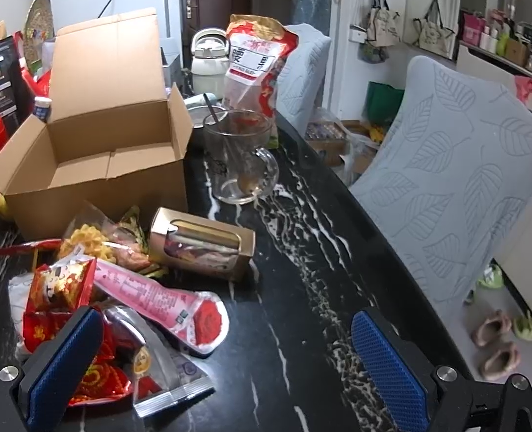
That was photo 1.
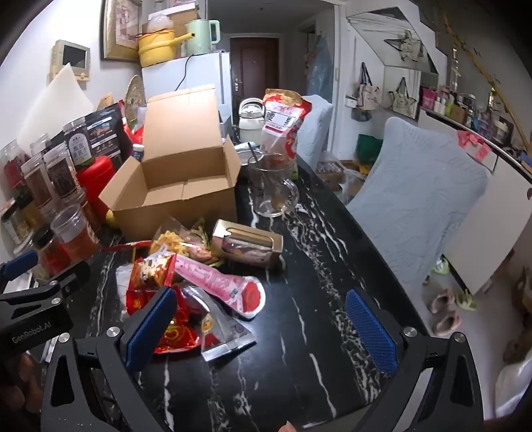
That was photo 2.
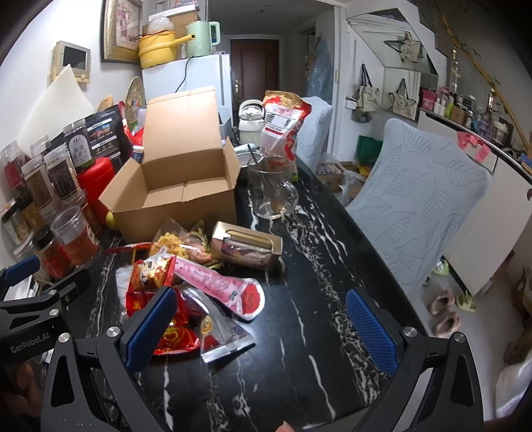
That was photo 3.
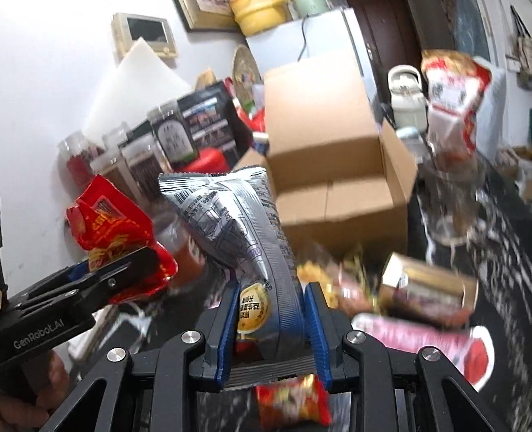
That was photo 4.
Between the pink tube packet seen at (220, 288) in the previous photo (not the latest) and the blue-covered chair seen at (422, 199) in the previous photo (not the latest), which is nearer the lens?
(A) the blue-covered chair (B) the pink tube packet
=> B
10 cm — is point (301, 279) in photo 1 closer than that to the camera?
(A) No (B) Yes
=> A
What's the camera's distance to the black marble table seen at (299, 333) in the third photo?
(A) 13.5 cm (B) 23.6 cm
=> B
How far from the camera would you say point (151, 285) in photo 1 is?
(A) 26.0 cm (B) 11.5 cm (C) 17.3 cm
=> A
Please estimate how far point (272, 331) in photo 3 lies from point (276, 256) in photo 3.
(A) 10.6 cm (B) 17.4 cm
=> A
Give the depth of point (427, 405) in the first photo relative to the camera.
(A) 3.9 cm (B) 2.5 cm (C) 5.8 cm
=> C
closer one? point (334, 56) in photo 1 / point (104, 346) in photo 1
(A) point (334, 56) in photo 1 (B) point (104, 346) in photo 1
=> B
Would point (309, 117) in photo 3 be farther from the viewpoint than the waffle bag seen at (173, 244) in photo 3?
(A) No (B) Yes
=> B
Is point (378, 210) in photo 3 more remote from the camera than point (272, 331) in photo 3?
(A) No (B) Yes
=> B
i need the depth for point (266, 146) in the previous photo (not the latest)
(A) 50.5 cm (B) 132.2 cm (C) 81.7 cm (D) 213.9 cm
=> A
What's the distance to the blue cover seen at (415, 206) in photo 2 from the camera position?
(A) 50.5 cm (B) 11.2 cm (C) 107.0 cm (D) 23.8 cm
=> A
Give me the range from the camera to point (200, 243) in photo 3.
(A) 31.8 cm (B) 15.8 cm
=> A
